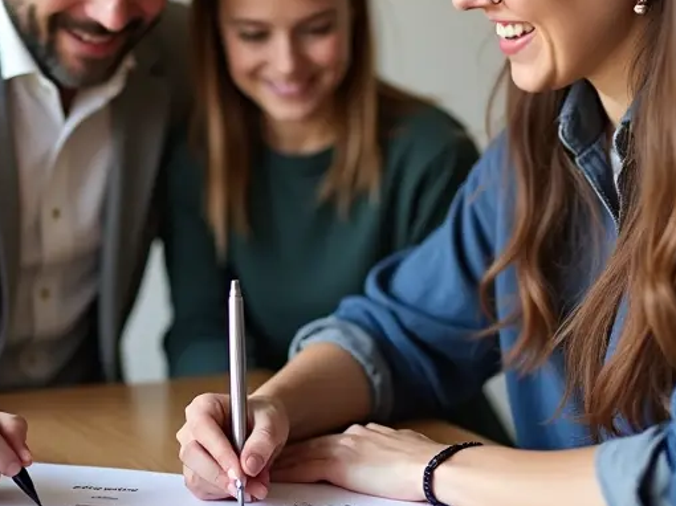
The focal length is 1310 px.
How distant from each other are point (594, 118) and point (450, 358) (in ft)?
1.14

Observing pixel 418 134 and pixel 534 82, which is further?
pixel 418 134

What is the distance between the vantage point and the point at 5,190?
6.15 ft

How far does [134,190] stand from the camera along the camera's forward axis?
2.03 m

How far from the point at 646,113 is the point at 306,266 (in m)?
0.97

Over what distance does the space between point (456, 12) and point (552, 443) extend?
1.84m

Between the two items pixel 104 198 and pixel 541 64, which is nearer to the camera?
pixel 541 64

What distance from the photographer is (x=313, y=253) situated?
211 cm

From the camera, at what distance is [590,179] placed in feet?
4.60

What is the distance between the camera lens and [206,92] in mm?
2084

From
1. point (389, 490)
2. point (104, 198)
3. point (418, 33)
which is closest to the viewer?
point (389, 490)

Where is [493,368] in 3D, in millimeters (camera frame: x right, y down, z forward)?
(194, 144, 1646)

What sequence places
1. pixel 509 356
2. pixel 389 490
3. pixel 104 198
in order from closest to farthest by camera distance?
pixel 389 490 < pixel 509 356 < pixel 104 198

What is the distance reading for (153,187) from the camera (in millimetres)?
2070

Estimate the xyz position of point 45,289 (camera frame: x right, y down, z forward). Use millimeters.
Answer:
(-442, 54, 2001)

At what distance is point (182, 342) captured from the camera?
2.13 metres

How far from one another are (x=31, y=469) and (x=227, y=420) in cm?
21

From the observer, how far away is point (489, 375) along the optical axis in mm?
1658

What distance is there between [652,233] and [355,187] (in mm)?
943

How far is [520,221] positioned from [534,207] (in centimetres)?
3

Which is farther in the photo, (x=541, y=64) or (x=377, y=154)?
(x=377, y=154)

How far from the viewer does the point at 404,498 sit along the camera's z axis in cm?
124

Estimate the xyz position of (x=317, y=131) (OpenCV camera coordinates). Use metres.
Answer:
(-0.03, -0.20, 2.14)
